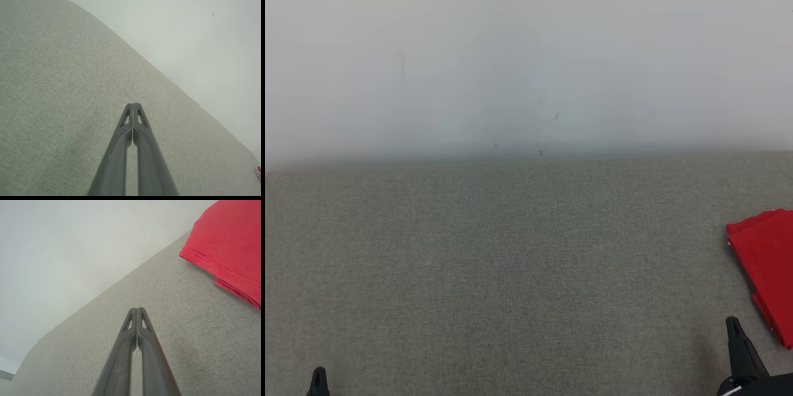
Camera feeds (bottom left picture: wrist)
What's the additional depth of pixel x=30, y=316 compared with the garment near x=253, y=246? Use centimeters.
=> 60.3 cm
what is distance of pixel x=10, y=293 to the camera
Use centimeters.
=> 67.8 cm
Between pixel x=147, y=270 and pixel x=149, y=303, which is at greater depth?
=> pixel x=147, y=270
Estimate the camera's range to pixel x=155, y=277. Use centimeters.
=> 31.7 cm
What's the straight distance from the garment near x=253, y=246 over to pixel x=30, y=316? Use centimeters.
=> 93.6 cm
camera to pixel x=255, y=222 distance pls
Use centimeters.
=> 15.6 cm
